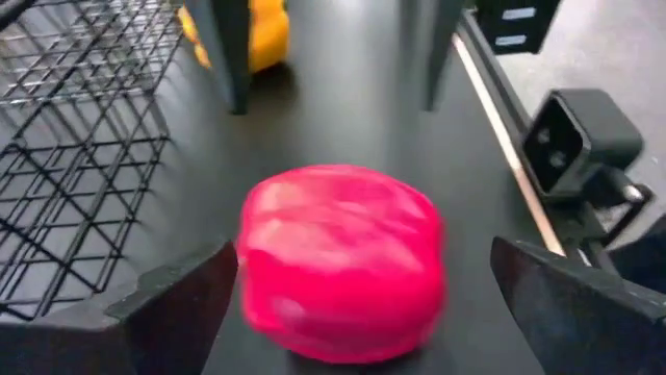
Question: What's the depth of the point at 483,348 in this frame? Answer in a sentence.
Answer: As far as I can tell, the point at 483,348 is 6.4 inches from the camera.

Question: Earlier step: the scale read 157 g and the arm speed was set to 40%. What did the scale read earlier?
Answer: It read 157 g.

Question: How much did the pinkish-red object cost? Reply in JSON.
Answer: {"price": null, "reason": "can't tell from the photo"}

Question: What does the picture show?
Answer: A blurry, rounded pinkish-red object sits on a dark surface between gripper fingers, with a black wire grid and a yellow-orange object nearby.

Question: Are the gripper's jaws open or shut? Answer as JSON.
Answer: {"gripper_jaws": "open"}

